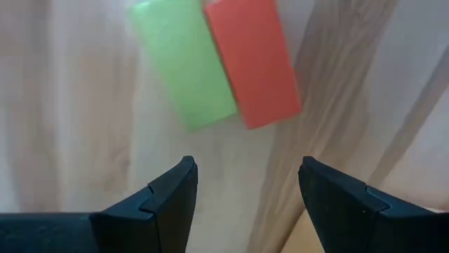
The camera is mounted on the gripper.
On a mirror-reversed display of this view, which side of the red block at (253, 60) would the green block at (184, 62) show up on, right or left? right
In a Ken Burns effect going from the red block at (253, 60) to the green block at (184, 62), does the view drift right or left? left
